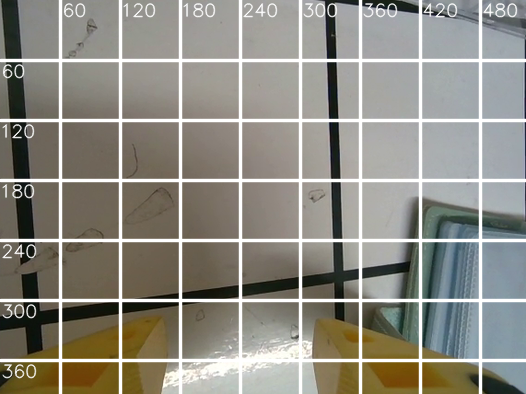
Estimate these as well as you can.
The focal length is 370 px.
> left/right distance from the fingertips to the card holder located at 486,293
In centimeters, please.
right: 9.6 cm
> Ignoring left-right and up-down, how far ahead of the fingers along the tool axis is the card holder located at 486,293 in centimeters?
4.2 cm
